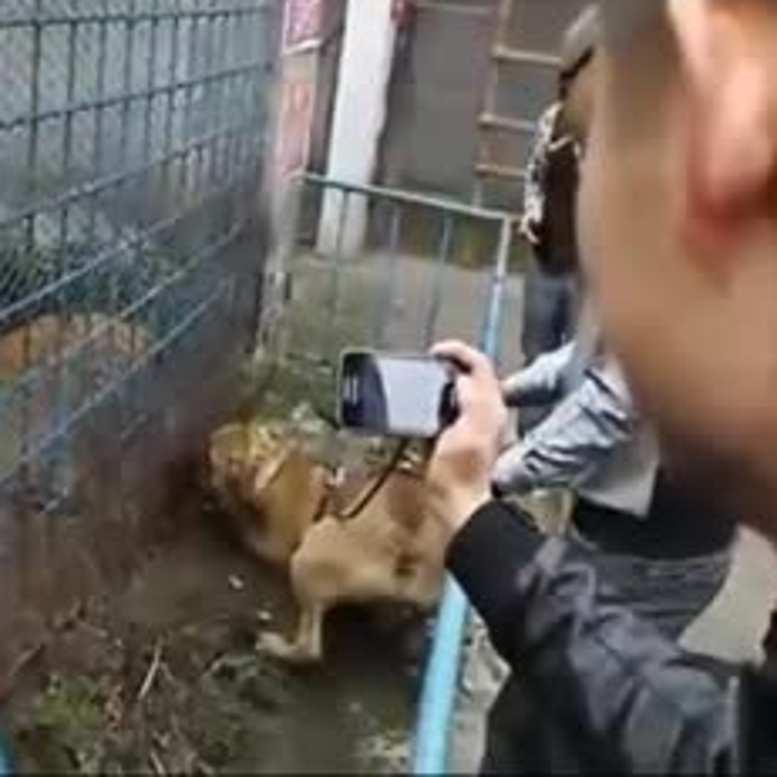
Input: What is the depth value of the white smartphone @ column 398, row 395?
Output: Its depth is about 6.5 feet.
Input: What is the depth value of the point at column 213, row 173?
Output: Its depth is about 6.8 feet.
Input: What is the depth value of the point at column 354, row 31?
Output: Its depth is about 6.6 feet.
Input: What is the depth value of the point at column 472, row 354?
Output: Its depth is about 6.5 feet.
